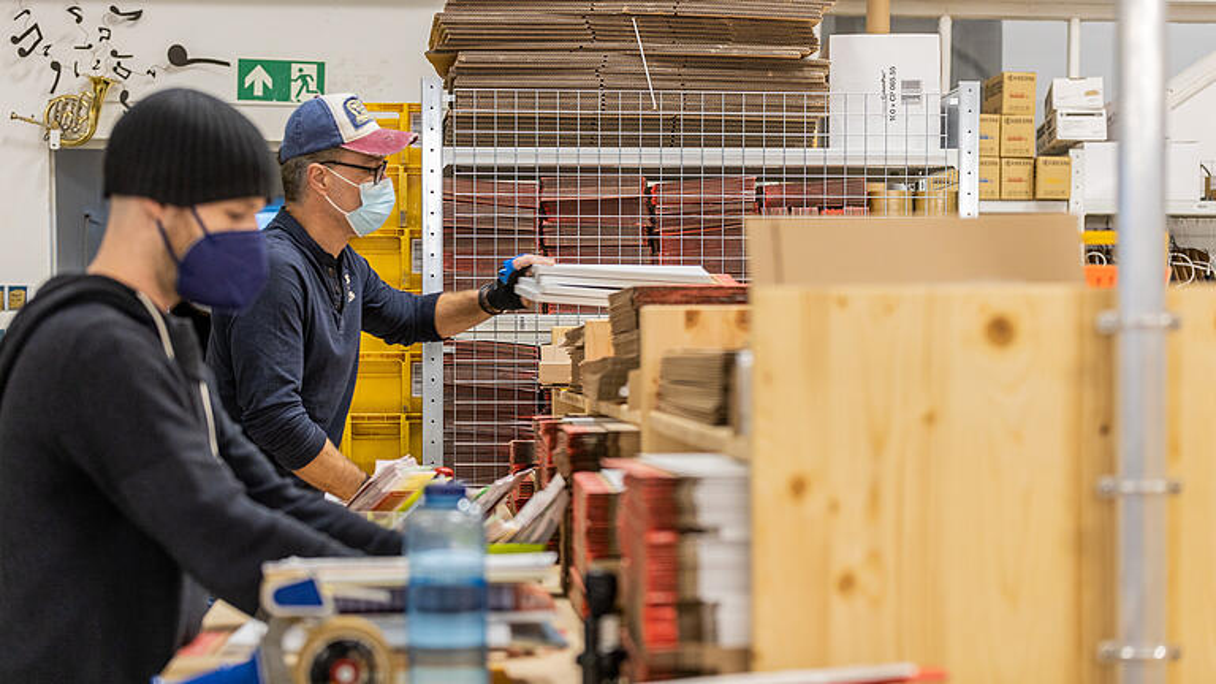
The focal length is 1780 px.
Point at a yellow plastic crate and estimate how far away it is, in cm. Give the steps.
Location: (377, 439)
Opposite edges: (342, 448), (417, 425)
Apparent size = √((417 − 342)² + (448 − 425)²) = 78 px
Physical size ≈ 21.3 cm
Distance from the camera = focal length × physical size ÷ apparent size = 1780 × 21.3 ÷ 78 = 486.1 cm
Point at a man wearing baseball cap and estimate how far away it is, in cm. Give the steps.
Location: (328, 296)
Opposite edges: (293, 474), (366, 110)
Apparent size = √((366 − 293)² + (474 − 110)²) = 371 px
Physical size ≈ 74.6 cm
Distance from the camera = focal length × physical size ÷ apparent size = 1780 × 74.6 ÷ 371 = 357.9 cm
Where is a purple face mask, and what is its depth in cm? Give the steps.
Location: (222, 268)
Opposite edges: (173, 260), (268, 276)
Apparent size = √((268 − 173)² + (276 − 260)²) = 96 px
Physical size ≈ 13.6 cm
Distance from the camera = focal length × physical size ÷ apparent size = 1780 × 13.6 ÷ 96 = 252.2 cm
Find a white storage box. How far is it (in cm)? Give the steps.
Location: (885, 94)
Opposite edges: (876, 152), (893, 35)
Apparent size = √((893 − 876)² + (152 − 35)²) = 118 px
Physical size ≈ 28.6 cm
Distance from the camera = focal length × physical size ÷ apparent size = 1780 × 28.6 ÷ 118 = 431.4 cm
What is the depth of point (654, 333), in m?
2.56
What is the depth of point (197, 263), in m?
2.50
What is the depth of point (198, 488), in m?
2.33
